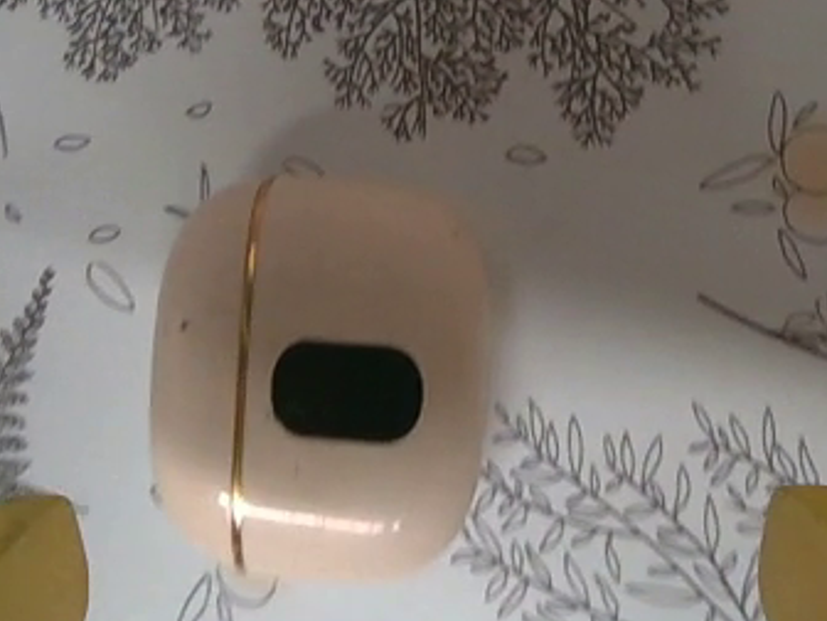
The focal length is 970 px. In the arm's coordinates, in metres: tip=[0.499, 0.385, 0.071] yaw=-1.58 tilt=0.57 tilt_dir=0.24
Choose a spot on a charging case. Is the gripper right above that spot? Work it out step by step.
Charging case: at (326, 380)
Going straight down, the gripper lands at: (455, 478)
Offset right in the picture ≈ -0.015 m
Offset up in the picture ≈ 0.013 m
Picture right, in the arm's axes = (cos(yaw), sin(yaw)) = (cos(-1.58), sin(-1.58)) = (-0.009, -1.000)
Picture up, in the arm's axes = (-sin(yaw), cos(yaw)) = (1.000, -0.009)
Move = offset right × picture right + offset up × picture up = -0.015 × (-0.009, -1.000) + 0.013 × (1.000, -0.009) = (0.013, 0.015) m
Goal = tip + move = (0.499, 0.385) + (0.013, 0.015) = (0.512, 0.400) m
Distance to move = √(0.013² + 0.015²) = 0.01985 m
Lined up (within 0.02 m)? 0.01985 < 0.02, so yes
